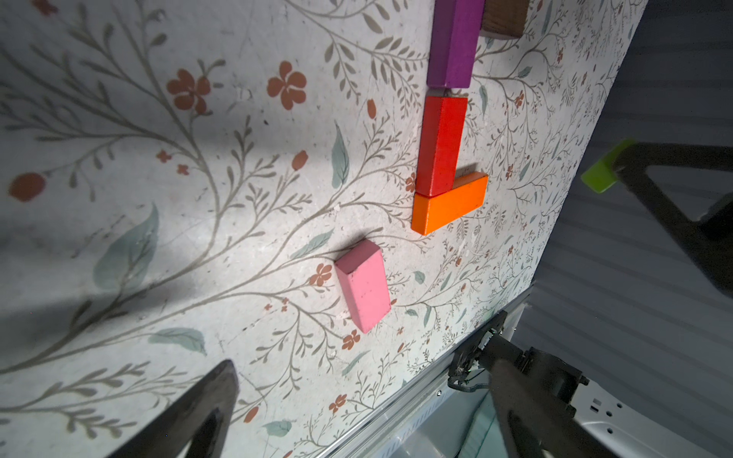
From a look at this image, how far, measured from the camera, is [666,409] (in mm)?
521

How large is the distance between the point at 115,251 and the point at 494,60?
0.820 ft

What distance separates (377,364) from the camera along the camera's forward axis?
0.242 m

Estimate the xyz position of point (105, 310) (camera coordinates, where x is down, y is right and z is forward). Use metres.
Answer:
(0.027, -0.093, 0.092)

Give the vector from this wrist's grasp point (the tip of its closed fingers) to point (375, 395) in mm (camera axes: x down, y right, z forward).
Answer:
(108, 10, 166)

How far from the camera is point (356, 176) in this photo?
0.481ft

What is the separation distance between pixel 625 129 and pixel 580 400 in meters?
0.505

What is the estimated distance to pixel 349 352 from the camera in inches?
8.07

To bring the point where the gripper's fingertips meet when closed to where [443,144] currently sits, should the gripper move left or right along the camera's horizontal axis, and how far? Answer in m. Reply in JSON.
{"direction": "right", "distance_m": 0.050}

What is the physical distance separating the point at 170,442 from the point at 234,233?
0.226 ft

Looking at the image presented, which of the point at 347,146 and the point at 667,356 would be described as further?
the point at 667,356

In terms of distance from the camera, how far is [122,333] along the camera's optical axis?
97mm

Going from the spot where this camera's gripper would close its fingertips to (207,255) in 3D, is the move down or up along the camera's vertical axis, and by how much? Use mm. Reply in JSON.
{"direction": "up", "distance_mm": 40}

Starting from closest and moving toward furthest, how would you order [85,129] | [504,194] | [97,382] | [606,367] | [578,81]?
1. [85,129]
2. [97,382]
3. [504,194]
4. [578,81]
5. [606,367]

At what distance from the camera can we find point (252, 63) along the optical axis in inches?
3.75

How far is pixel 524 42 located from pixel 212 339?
0.986ft

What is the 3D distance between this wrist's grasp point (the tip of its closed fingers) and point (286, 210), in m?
0.076

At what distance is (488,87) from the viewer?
0.204m

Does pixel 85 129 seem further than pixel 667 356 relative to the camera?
No

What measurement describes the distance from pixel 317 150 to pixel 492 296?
41.2 cm

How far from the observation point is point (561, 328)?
64.1 centimetres

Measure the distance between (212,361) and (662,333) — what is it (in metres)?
0.785

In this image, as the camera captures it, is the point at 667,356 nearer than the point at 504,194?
No

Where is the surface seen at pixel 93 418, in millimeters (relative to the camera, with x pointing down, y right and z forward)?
(70, -107, 101)

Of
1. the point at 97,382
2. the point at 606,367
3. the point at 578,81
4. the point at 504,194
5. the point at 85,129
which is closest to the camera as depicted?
the point at 85,129

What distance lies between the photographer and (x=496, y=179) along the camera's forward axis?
0.277 metres

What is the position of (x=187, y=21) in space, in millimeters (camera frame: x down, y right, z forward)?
(-60, -56, 80)
